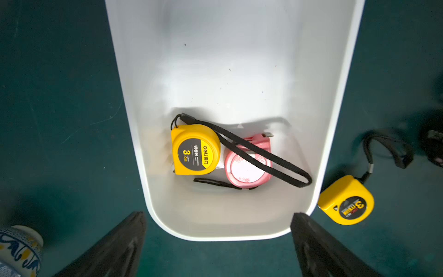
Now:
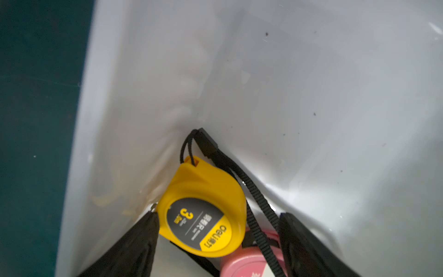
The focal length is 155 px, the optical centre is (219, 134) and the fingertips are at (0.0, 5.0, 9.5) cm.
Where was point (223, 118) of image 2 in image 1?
[187, 97]
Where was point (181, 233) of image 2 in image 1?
[191, 165]
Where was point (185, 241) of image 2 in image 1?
[196, 168]
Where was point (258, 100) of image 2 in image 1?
[198, 77]
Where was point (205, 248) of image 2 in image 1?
[206, 165]
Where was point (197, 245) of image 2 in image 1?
[202, 166]
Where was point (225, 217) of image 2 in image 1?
[201, 140]
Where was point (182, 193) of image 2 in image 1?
[178, 143]
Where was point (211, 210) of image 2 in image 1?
[194, 142]
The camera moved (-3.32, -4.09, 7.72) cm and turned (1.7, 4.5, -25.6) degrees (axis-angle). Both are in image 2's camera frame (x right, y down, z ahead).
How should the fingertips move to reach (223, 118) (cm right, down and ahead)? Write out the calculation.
In image 1: (187, 97)
Lens distortion: small, but non-square pixels can throw off triangulation
Depth by eye ≈ 9.7 cm
Right of the camera = (x − centre x) × depth / focal length = (223 − 219) × 9.7 / 155 = 0.3 cm
Down from the camera = (y − centre y) × depth / focal length = (118 − 134) × 9.7 / 155 = -1.0 cm
Offset = (right, down, depth) − fingertips = (0.3, -1.0, 9.7) − (0.0, 5.0, 9.5) = (0.3, -6.0, 0.2) cm
Would the fingertips close on that exact spot? no
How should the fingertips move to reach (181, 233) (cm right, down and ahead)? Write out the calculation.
In image 1: (191, 165)
Lens distortion: small
Without the rotation = (191, 165) rotated by (-1.7, -4.5, 25.6) degrees = (166, 152)
Shift in y = 152 − 233 = -81 px
Pixels from centre = 152 − 134 = 18 px
Depth = (focal length × move down − pixels from centre × move ahead) / shift = (155 × (-4.09) − 18 × 7.72) / (-81) = (-633.95 − 138.96) / (-81) = -772.91 / (-81) = 9.5 cm
Right of the camera ≈ -2.3 cm
Down from the camera ≈ 5.7 cm
Offset = (right, down, depth) − fingertips = (-2.3, 5.7, 9.5) − (0.0, 5.0, 9.5) = (-2.3, 0.7, 0.0) cm
Would the fingertips close on that exact spot? maybe
